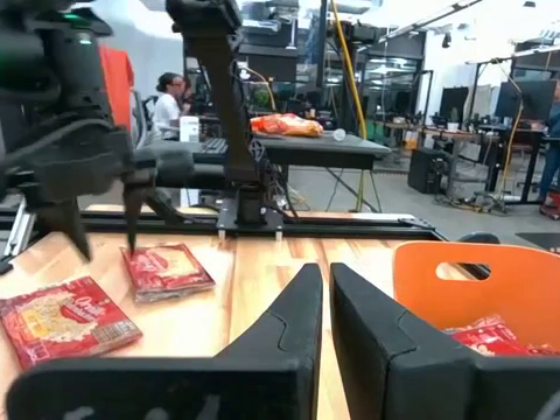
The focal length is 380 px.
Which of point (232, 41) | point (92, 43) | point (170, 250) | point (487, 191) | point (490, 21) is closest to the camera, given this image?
point (92, 43)

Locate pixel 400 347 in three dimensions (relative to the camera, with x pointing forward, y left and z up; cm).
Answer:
(6.1, -2.0, -2.2)

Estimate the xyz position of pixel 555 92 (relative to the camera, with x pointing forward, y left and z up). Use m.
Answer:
(3.396, -2.564, 1.089)

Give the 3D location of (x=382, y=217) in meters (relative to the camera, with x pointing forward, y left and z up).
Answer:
(0.852, -0.232, -0.017)

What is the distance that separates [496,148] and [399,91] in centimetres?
173.5

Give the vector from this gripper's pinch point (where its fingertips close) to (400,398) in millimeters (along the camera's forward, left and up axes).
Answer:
(-50, -5, -11)

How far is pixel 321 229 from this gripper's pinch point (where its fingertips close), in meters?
0.651

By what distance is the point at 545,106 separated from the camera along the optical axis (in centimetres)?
344.3

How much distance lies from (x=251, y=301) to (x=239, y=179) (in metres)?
0.264

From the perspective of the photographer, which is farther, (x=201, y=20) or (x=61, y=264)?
(x=61, y=264)

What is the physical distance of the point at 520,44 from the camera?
4488 millimetres

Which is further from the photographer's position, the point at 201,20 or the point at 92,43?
the point at 201,20

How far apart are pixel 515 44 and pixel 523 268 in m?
5.288

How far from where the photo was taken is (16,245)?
610mm

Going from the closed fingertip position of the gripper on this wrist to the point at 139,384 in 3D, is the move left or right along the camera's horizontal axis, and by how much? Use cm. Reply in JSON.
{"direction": "left", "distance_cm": 2.7}

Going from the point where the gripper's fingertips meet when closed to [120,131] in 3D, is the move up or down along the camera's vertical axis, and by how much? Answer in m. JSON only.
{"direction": "up", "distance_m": 0.087}

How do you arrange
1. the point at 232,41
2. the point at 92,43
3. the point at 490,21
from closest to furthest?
the point at 92,43, the point at 232,41, the point at 490,21

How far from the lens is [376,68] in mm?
5004

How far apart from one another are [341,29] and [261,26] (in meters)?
3.846

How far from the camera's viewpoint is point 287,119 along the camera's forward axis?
1147mm

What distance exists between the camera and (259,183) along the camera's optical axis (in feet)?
2.340

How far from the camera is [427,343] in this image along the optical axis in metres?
0.061

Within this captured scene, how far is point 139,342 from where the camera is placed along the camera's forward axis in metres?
0.408

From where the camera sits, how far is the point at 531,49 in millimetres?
4409

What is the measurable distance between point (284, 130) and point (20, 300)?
2.605ft

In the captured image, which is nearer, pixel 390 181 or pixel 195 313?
pixel 195 313

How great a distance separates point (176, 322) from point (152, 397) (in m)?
0.441
